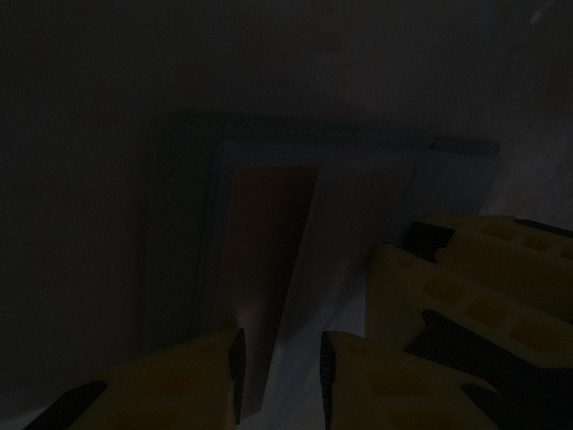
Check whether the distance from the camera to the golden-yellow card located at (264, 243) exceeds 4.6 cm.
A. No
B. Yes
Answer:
B.
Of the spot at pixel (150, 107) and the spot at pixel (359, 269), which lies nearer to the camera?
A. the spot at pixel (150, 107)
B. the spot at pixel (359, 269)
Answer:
A.
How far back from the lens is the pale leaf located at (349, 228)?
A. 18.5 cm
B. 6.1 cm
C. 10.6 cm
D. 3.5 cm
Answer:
C.
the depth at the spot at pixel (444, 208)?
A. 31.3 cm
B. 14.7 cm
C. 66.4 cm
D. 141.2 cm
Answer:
B.
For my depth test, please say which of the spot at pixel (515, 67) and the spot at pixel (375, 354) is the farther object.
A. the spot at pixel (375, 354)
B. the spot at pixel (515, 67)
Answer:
B.
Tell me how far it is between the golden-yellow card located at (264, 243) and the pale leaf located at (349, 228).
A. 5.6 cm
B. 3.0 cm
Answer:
B.
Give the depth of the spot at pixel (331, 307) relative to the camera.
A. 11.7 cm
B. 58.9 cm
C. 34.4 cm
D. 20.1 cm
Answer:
A.
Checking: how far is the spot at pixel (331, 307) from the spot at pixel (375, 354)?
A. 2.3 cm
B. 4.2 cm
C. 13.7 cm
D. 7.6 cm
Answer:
B.
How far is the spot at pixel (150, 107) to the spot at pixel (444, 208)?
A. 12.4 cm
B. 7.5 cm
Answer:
A.
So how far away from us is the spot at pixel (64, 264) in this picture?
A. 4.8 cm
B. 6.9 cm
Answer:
B.
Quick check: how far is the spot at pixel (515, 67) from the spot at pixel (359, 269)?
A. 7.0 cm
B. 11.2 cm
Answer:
B.
